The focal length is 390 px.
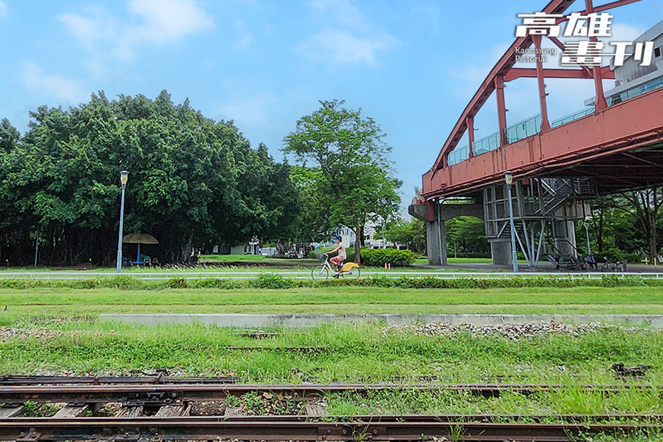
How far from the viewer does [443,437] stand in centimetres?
397

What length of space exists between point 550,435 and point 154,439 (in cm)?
398

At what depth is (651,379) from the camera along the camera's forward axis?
545 cm

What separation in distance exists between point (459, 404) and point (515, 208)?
24.4 meters

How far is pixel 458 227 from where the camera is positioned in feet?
175

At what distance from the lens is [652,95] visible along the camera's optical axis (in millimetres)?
16203

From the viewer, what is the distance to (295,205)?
34.1m

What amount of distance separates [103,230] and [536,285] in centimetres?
3019

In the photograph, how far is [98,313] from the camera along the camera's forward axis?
1028cm

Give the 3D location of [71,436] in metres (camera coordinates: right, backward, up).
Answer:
(-2.64, -4.00, -2.19)

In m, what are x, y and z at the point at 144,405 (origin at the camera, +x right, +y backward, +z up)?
(-2.18, -4.62, -2.16)

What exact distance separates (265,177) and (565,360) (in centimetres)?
2917

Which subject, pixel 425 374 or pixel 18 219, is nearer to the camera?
pixel 425 374

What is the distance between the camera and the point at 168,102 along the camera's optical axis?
34969 mm

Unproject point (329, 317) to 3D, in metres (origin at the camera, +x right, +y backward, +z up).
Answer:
(-0.06, -9.97, -2.44)

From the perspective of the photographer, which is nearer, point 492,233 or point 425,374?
point 425,374

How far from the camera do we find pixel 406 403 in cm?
477

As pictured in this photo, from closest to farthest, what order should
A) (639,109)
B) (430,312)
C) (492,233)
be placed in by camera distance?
(430,312) → (639,109) → (492,233)

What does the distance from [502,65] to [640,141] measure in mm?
12005

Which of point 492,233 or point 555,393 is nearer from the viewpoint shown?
point 555,393

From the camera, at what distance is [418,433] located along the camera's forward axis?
3.99 metres

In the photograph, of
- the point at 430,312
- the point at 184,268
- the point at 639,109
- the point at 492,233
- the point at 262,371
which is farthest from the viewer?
the point at 492,233

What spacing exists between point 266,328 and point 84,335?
3.67 m
